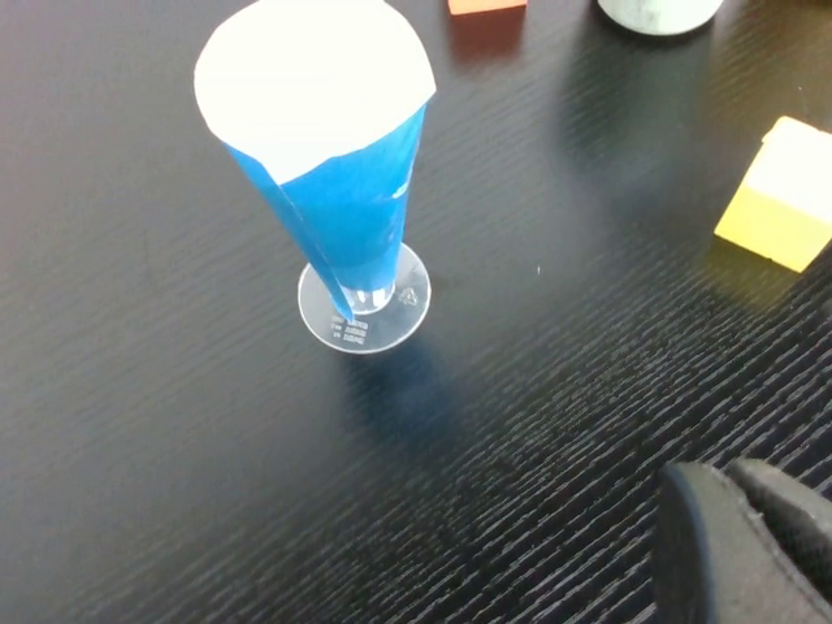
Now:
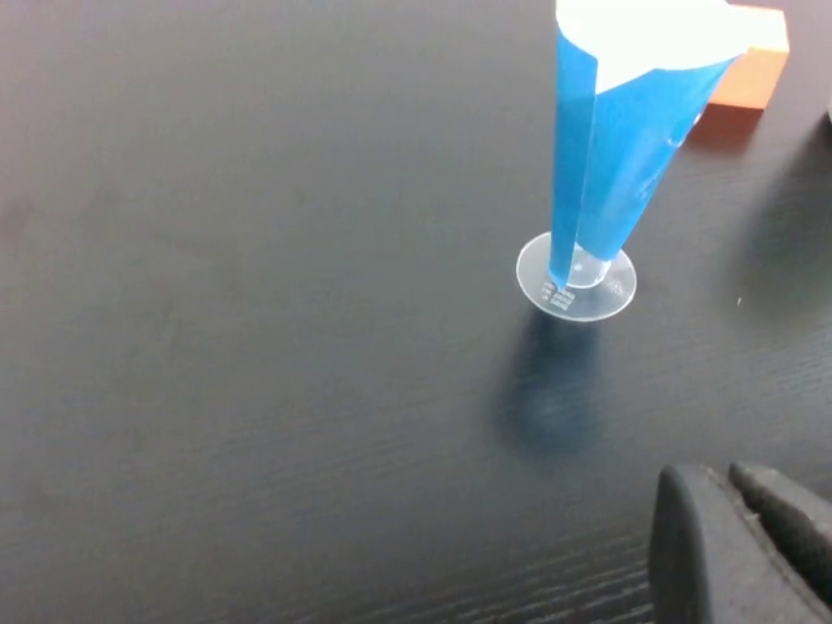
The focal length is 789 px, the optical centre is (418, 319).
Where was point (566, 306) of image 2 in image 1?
[361, 339]
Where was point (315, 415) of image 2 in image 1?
[119, 573]
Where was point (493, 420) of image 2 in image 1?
[314, 509]
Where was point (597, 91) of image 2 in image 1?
[278, 183]
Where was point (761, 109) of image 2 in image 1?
[522, 5]
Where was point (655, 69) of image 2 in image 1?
[330, 158]
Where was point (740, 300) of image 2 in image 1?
[539, 269]
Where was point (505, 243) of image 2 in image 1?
[279, 278]
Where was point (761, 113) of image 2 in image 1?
[524, 9]
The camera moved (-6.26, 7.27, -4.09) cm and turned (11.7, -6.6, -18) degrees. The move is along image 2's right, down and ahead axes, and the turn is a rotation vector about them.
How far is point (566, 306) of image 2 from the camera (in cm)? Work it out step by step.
Match in image 1: (361, 339)
Lens distortion: small
Corrected for the turn = (361, 339) rotated by (-11.7, 6.6, 18) degrees = (421, 496)
Disparity in y = 496 − 306 = 190 px
Pixels from centre = 496 − 319 = 177 px
Depth = (focal length × move down − pixels from centre × move ahead) ÷ disparity = (789 × 7.27 − 177 × (-4.09)) ÷ 190 = (5736.03 − (-723.93)) ÷ 190 = 6459.96 ÷ 190 = 34.0 cm
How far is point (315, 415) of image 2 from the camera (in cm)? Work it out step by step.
Match in image 1: (119, 573)
Lens distortion: small
Corrected for the turn = (119, 573) rotated by (-11.7, 6.6, 18) degrees = (109, 649)
Disparity in y = 649 − 415 = 234 px
Pixels from centre = 649 − 319 = 330 px
Depth = (focal length × move down − pixels from centre × move ahead) ÷ disparity = (789 × 7.27 − 330 × (-4.09)) ÷ 234 = (5736.03 − (-1349.7)) ÷ 234 = 7085.73 ÷ 234 = 30.3 cm
